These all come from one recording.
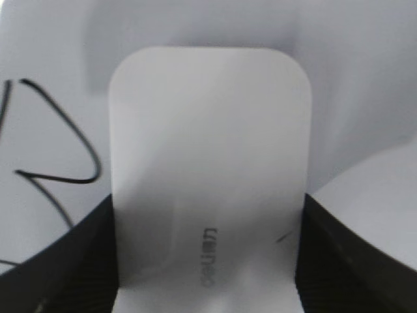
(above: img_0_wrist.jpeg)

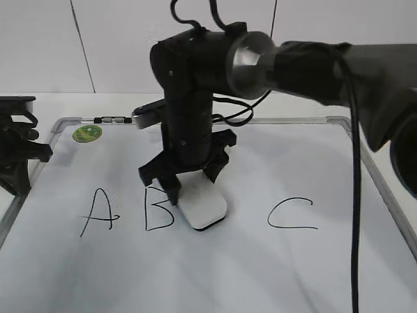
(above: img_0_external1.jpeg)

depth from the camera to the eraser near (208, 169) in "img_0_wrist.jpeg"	0.098m.
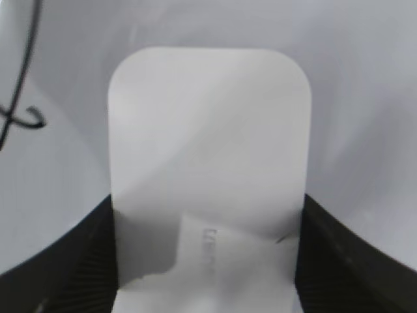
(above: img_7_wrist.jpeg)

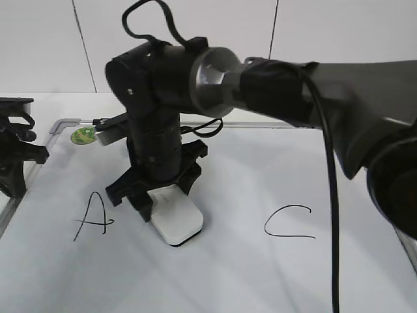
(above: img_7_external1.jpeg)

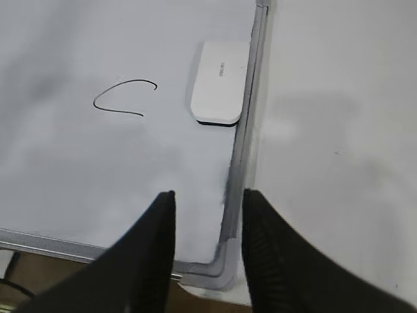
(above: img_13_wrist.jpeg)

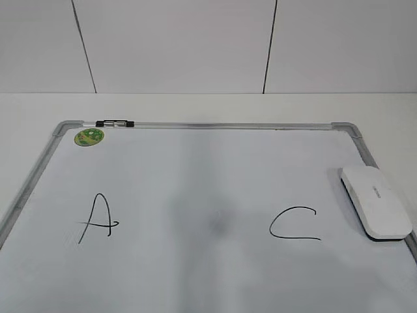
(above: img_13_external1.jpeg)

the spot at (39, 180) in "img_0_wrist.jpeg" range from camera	0.128m.
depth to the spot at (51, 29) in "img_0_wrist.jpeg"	0.109m.
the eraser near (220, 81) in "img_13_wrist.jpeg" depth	0.397m.
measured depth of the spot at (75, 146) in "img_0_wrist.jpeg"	0.123m.
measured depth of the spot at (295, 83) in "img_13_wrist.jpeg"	0.435m.
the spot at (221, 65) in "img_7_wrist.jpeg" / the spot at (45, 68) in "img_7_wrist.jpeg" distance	0.072m.
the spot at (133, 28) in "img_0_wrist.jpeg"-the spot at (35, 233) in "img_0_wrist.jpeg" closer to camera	The spot at (133, 28) in "img_0_wrist.jpeg".
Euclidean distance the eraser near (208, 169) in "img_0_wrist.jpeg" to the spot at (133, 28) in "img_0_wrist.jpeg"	0.053m.
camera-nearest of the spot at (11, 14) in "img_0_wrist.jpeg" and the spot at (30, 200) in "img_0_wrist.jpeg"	The spot at (11, 14) in "img_0_wrist.jpeg".
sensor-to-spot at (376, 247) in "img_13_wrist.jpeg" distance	0.331m.
